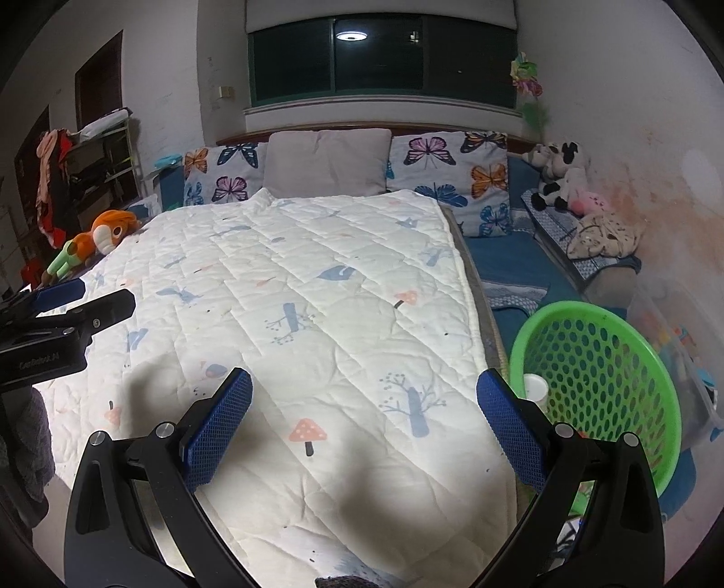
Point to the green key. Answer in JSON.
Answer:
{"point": null}
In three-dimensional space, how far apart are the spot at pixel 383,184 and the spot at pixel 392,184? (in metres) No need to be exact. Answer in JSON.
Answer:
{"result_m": 0.04}
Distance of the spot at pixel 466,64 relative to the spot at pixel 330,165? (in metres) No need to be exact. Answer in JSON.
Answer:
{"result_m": 1.47}
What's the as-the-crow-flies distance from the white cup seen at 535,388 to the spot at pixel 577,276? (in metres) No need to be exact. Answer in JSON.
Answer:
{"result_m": 0.78}
